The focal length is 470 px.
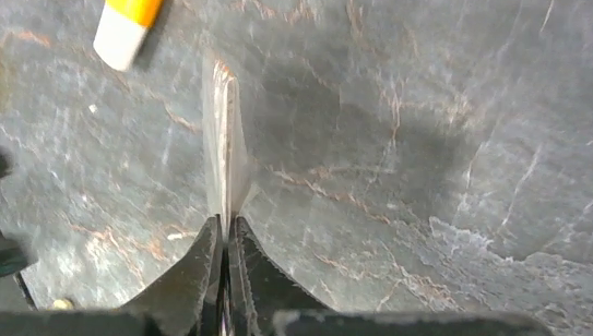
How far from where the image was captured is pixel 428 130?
0.558 ft

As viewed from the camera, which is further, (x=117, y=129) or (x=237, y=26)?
(x=117, y=129)

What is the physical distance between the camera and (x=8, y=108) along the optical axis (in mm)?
364

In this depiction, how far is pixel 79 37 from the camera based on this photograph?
0.992 ft

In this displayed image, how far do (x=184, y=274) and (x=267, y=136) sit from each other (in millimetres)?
122

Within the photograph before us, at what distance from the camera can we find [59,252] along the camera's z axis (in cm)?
31.1

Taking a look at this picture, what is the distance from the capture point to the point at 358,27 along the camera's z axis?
0.610 ft

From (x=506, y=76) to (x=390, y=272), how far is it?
0.076 metres

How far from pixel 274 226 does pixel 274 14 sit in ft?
0.305

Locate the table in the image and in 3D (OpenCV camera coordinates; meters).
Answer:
(448,139), at (0.050, -0.010, 0.166)

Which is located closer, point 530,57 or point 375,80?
point 530,57

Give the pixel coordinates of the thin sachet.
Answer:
(224, 133)

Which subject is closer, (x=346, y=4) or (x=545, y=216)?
(x=545, y=216)

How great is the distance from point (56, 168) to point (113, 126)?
7.5 cm

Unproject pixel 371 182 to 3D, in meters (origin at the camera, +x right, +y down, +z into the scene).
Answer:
(0.027, 0.006, 0.181)

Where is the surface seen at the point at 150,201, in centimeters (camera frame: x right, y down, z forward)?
(-8.2, 1.9, 25.5)

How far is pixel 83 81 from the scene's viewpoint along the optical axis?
0.298 m

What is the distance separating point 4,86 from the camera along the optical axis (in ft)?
1.208

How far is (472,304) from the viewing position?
0.528 feet
